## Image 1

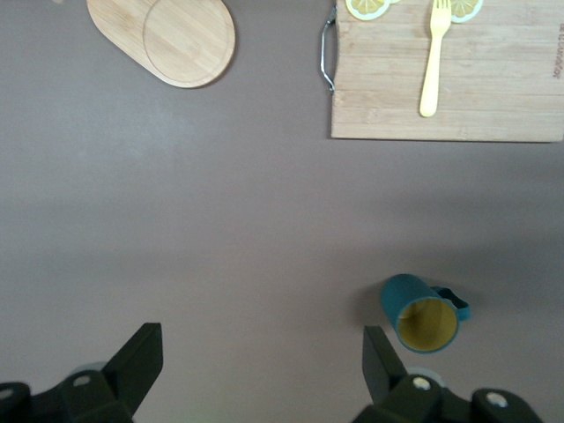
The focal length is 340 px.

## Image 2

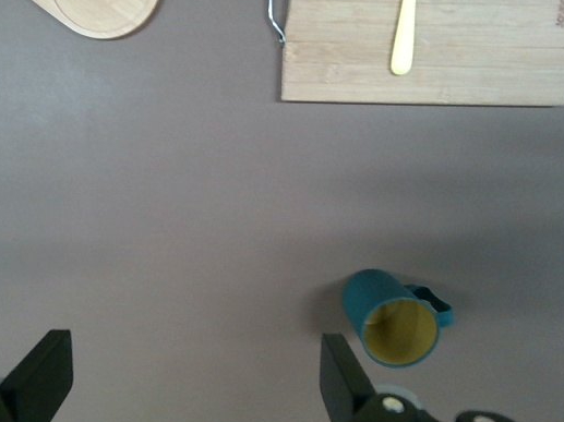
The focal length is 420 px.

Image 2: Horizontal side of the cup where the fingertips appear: left
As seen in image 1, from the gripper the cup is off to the right.
